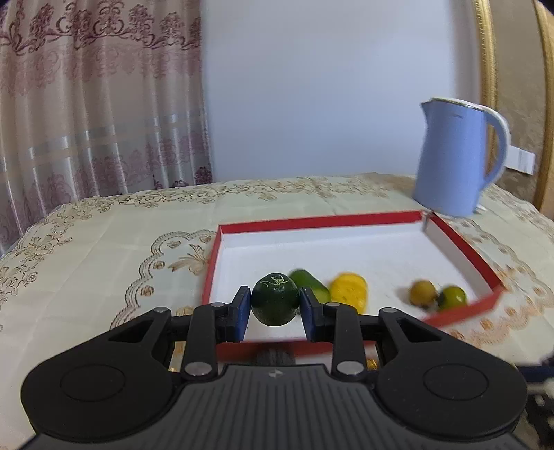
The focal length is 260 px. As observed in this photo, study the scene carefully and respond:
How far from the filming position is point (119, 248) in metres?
0.354

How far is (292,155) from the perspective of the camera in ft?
3.846

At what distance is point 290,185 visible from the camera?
0.573 m

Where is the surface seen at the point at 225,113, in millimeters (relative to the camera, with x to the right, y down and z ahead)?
(-243, -575, 1166)

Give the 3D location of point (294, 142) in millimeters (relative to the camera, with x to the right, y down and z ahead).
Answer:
(89, -402, 1140)

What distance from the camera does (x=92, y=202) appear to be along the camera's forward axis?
529 millimetres

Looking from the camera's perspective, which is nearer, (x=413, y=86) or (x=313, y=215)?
(x=313, y=215)

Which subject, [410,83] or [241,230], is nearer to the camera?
[241,230]

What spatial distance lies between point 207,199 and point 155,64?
857 millimetres

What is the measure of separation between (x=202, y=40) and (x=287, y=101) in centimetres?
55.8

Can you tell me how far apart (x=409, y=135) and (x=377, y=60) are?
13.70 inches

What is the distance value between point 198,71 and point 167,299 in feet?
3.961

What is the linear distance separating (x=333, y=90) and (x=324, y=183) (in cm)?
62.9

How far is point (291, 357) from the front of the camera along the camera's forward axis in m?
0.173

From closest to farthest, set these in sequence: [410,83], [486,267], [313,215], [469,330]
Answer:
[469,330] < [486,267] < [313,215] < [410,83]

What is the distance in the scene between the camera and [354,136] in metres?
1.037

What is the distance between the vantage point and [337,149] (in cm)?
109.3

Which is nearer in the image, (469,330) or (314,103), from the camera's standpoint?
(469,330)

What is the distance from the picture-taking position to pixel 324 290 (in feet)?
0.757

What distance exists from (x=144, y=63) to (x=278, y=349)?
1.116 metres

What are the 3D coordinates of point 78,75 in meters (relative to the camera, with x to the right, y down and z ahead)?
(-0.672, -0.528, 0.571)

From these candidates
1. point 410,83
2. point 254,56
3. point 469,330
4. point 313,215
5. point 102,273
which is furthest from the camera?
point 254,56

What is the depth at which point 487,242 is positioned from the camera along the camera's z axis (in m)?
0.336
